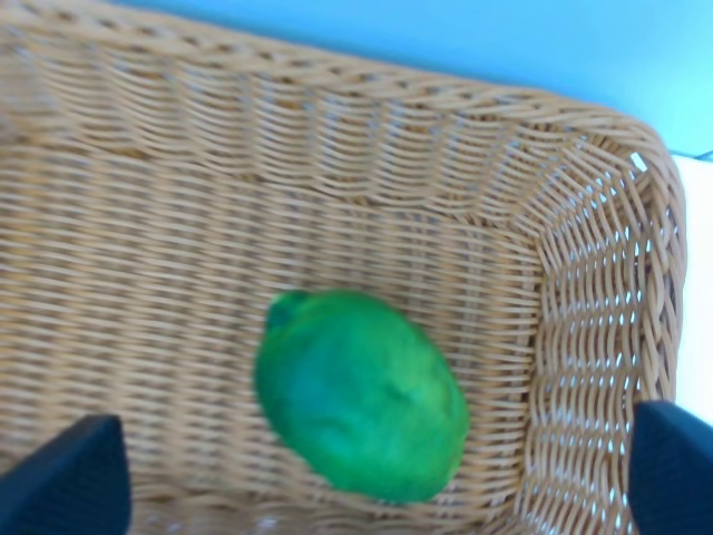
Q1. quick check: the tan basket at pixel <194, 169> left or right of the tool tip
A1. left

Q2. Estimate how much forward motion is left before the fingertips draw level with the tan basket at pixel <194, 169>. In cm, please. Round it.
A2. 22

